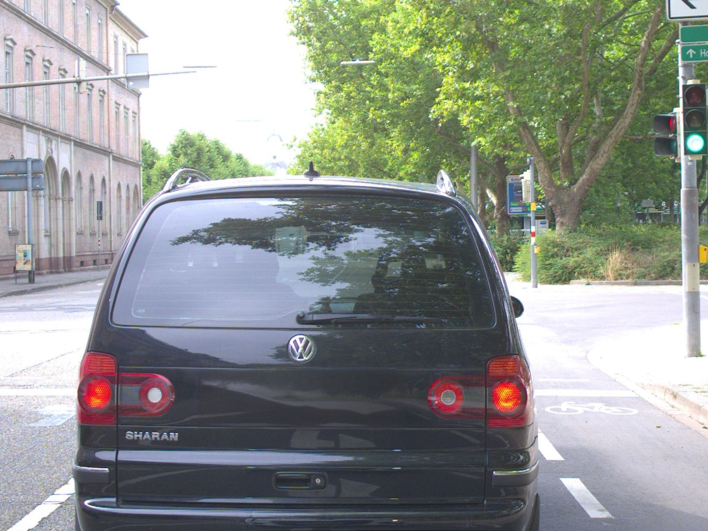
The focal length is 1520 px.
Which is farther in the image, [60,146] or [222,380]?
[60,146]

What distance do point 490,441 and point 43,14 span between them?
56.1 m

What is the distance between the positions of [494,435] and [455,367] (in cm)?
28

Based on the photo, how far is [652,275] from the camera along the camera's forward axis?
3979cm

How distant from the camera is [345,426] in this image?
205 inches

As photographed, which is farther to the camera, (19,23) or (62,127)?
(62,127)

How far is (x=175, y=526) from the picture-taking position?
17.0 feet

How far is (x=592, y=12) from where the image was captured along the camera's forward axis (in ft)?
121

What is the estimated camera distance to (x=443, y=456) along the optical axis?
205 inches

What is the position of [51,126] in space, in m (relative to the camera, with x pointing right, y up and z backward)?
(-11.99, 5.46, -60.19)

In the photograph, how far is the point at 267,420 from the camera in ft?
16.9

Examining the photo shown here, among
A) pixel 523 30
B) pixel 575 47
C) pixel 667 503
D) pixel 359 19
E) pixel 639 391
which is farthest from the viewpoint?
pixel 359 19

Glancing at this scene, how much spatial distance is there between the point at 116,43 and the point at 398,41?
943 inches

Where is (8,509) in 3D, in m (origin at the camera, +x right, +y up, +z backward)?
(-1.92, -1.35, -8.47)

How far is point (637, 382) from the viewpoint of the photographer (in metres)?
15.6

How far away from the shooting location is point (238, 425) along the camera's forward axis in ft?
16.9

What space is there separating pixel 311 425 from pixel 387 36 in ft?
172

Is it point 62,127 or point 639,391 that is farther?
point 62,127

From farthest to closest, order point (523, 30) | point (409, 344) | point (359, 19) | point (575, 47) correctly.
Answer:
point (359, 19) > point (523, 30) > point (575, 47) > point (409, 344)

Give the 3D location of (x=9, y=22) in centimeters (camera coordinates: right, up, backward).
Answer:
(-1220, 856, -5392)

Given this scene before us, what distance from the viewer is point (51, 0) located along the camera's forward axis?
60708 mm

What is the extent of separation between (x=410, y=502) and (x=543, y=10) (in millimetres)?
40900

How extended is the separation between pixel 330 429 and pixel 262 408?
24 centimetres
